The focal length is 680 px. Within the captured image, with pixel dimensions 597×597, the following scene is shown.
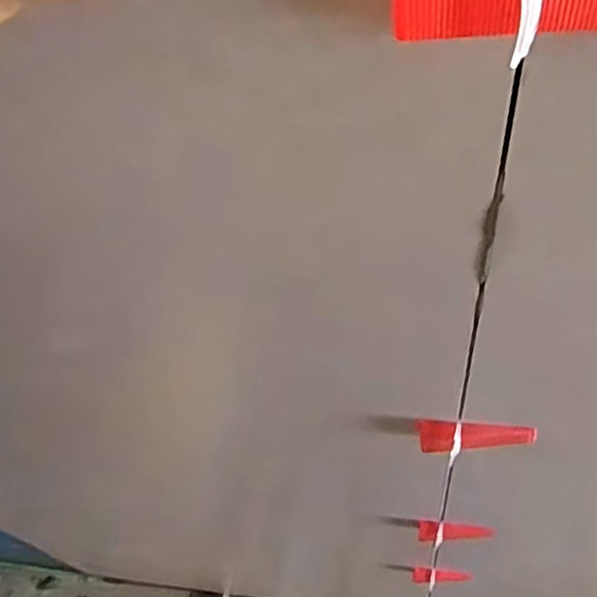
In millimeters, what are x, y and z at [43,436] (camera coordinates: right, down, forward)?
(-407, 224, 1145)

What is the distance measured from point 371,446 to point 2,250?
0.65m

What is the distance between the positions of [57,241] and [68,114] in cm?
19.5

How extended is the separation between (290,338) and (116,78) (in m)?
0.49

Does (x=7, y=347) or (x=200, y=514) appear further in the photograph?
(x=200, y=514)

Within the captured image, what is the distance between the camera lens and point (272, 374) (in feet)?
3.99

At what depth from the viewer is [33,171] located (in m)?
1.03

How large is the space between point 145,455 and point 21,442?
7.59 inches

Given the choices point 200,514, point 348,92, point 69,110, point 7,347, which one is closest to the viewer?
point 348,92

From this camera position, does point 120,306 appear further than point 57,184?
Yes

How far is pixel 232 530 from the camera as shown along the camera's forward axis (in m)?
1.20

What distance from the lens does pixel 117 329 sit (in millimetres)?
1181

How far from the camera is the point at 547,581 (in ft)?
3.55

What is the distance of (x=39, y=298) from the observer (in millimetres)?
1105

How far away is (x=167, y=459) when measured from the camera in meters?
1.21

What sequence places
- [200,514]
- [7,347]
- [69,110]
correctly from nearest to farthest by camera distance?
[69,110] < [7,347] < [200,514]

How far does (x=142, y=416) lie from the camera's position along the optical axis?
1198 millimetres

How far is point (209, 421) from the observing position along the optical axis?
121.6 cm

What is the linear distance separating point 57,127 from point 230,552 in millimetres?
738

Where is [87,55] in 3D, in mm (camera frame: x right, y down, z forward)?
(-273, -319, 950)

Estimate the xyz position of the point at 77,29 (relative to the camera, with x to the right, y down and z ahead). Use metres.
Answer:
(-0.281, -0.346, 0.934)

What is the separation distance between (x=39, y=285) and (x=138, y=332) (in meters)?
0.17
